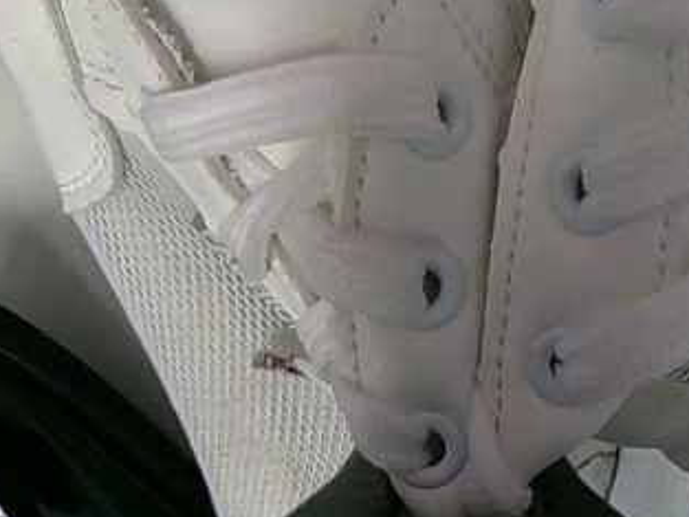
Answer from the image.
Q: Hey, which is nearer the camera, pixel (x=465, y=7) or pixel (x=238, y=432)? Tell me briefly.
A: pixel (x=465, y=7)
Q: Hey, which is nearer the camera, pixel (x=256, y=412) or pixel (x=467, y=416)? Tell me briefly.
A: pixel (x=467, y=416)
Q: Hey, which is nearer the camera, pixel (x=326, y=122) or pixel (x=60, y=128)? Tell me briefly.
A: pixel (x=326, y=122)
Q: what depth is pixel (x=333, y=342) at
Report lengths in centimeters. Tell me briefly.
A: Looks like 10.6 centimeters.
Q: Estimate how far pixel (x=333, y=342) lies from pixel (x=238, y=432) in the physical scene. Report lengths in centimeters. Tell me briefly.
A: Close to 4.7 centimeters.
